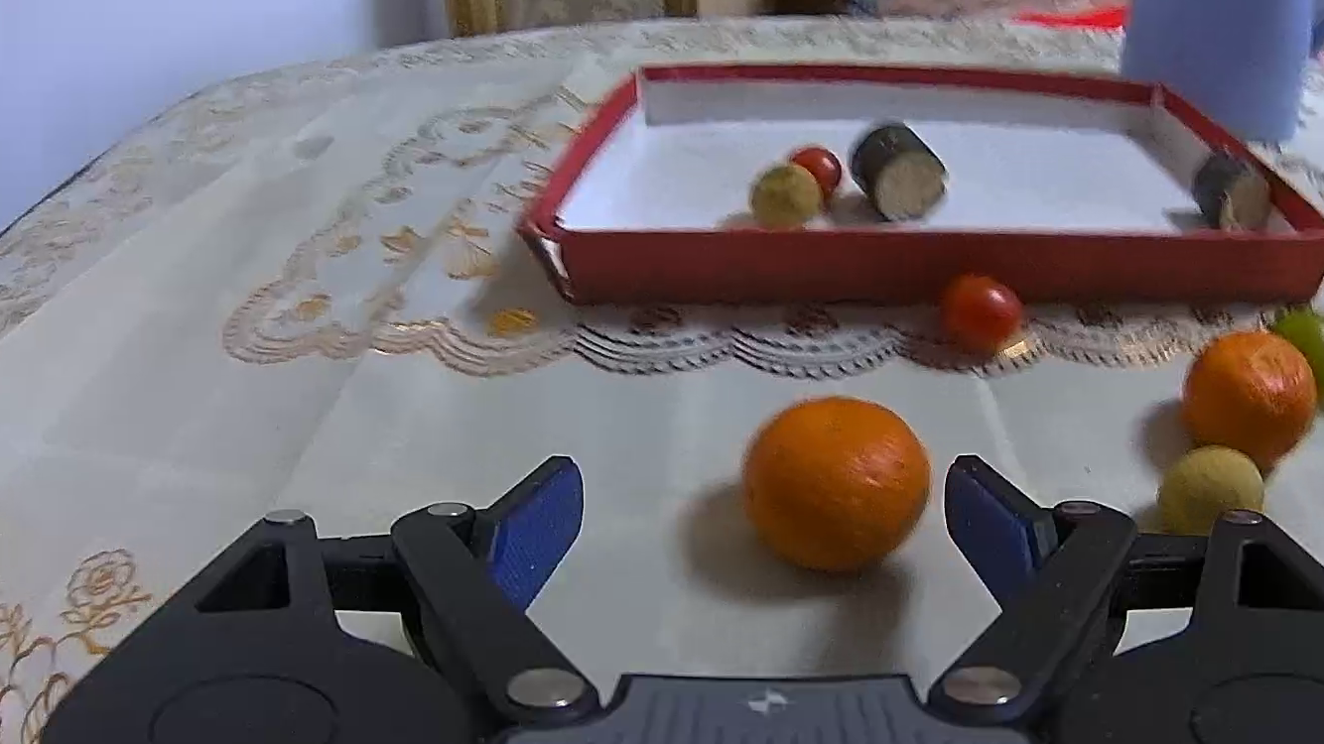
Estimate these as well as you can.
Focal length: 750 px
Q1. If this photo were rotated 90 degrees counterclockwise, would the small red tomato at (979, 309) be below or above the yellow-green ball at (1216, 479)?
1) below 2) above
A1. 1) below

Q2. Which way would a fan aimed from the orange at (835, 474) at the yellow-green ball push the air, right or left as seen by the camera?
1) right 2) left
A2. 1) right

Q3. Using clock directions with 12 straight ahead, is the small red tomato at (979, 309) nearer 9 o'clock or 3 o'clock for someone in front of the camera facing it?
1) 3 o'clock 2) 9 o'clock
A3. 2) 9 o'clock

